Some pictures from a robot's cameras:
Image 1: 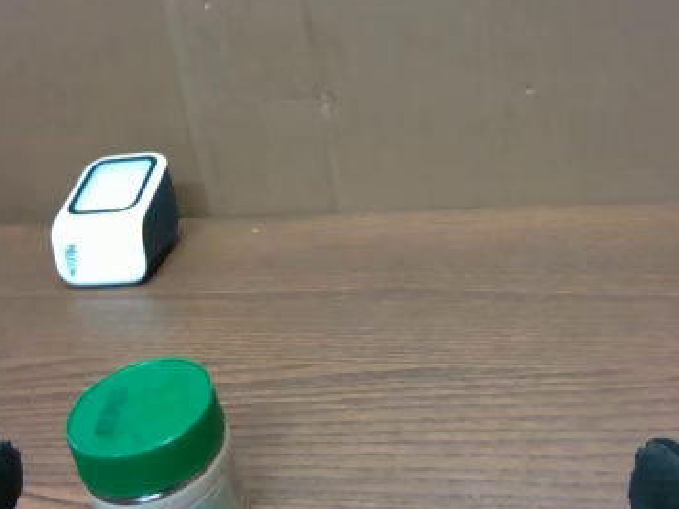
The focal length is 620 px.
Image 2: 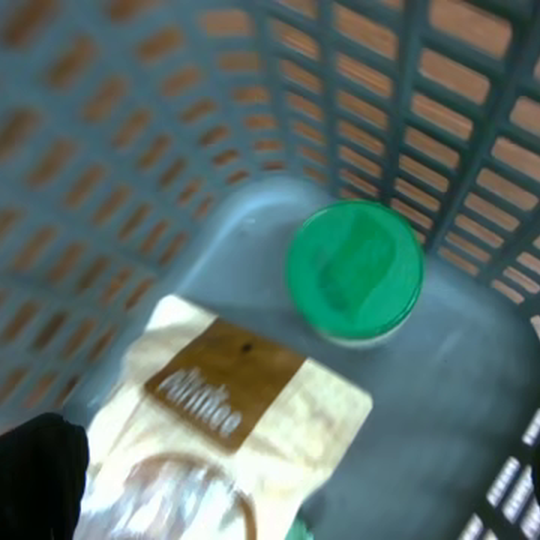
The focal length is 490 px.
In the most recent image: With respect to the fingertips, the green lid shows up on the right side of the frame.
